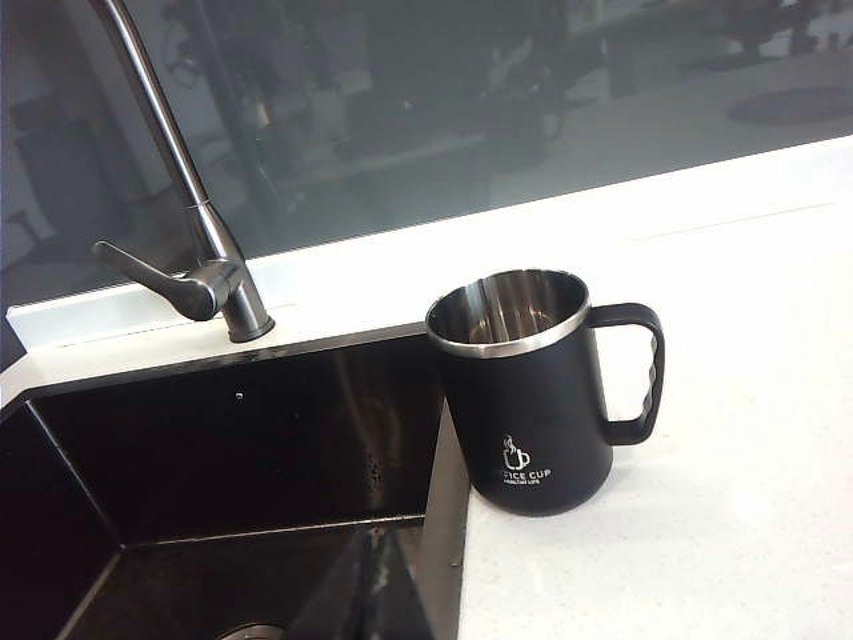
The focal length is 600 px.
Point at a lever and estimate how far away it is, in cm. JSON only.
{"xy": [196, 294], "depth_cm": 53.7}
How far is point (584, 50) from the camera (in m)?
0.55
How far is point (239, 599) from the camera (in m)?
0.57
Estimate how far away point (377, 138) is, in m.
0.60
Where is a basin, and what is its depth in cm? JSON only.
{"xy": [244, 494], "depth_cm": 62.2}
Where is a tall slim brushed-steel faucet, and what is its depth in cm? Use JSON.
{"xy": [220, 283], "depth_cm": 56.1}
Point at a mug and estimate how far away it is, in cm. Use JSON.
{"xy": [513, 414], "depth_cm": 28.5}
